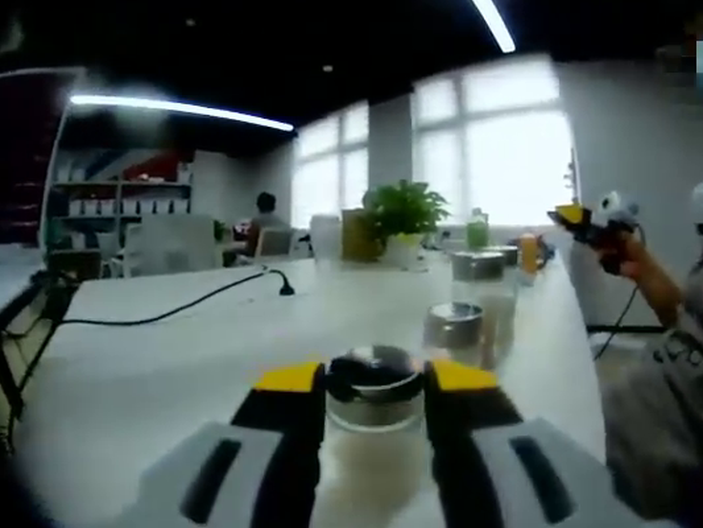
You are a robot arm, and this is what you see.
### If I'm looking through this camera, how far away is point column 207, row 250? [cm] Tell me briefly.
Around 135 centimetres.

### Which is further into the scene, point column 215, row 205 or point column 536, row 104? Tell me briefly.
Point column 215, row 205 is further away.

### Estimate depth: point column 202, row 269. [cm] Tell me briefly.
Looks like 133 centimetres.

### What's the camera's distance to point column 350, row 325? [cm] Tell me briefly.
The depth is 43 centimetres.

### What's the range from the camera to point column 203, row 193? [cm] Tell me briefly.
464 centimetres from the camera.

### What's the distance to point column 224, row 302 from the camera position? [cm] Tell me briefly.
55 centimetres, roughly.

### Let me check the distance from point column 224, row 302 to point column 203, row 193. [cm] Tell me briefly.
~504 centimetres

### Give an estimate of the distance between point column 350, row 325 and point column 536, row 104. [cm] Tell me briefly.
Close to 270 centimetres.

